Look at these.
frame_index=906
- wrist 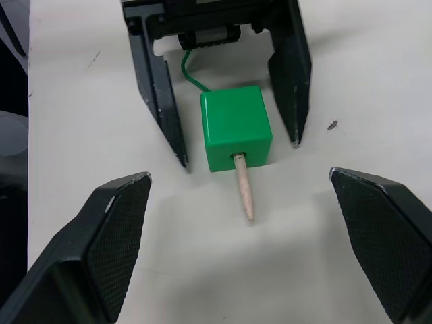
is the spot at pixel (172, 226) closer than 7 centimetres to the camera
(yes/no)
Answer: no
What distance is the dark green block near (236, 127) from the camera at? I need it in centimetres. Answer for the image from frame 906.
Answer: 11.2
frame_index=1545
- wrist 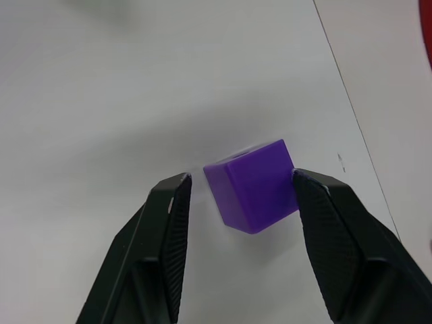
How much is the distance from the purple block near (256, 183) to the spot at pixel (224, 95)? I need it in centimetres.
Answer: 5.2
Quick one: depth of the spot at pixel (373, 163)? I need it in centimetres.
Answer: 16.5
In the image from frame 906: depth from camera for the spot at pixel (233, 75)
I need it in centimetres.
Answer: 15.9
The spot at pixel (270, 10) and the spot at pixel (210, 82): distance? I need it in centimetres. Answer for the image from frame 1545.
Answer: 6.1
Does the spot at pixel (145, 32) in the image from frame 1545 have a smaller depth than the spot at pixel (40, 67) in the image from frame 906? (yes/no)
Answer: yes
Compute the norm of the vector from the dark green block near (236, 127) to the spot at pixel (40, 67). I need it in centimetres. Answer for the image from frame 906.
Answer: 14.8
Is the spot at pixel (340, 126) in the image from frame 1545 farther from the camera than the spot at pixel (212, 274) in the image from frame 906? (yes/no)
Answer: yes
